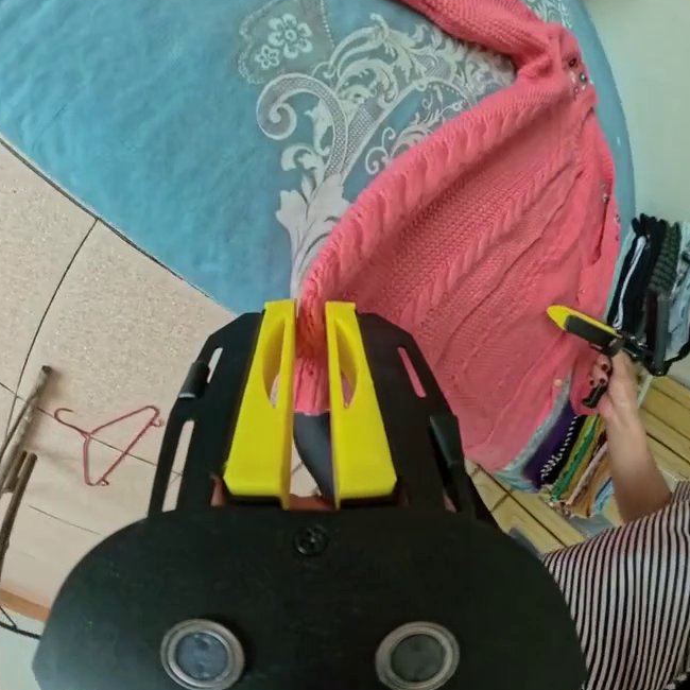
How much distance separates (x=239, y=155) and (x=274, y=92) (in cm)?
5.0

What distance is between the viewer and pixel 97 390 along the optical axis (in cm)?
61.0

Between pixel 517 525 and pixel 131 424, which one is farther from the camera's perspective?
pixel 517 525

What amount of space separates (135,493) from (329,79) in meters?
1.223

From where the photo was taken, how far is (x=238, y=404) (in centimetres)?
7.9

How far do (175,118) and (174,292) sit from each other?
1.785 ft

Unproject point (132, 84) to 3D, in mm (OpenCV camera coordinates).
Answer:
(-124, -155, 104)

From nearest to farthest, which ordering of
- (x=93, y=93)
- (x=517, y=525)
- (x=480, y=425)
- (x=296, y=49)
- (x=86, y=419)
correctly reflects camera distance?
(x=93, y=93) → (x=296, y=49) → (x=480, y=425) → (x=86, y=419) → (x=517, y=525)

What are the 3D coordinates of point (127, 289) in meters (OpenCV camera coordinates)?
(-0.480, -0.116, 0.545)

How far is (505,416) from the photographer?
1.611 feet

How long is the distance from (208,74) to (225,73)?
0.036 feet

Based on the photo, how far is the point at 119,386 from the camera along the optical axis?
63.7 cm

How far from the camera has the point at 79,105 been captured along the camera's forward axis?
0.094 meters

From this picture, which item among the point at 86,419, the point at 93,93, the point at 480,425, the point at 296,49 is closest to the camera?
the point at 93,93

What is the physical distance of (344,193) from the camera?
0.661ft

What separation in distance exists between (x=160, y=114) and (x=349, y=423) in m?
0.200

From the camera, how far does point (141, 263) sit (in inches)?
21.04

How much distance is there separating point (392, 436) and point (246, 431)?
0.038m

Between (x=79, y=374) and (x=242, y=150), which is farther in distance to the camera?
(x=79, y=374)

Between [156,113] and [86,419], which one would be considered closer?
[156,113]

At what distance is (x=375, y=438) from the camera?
0.249ft

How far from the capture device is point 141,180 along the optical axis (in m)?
0.141

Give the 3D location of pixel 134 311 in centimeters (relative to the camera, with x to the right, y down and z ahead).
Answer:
(-48.1, -6.9, 57.5)
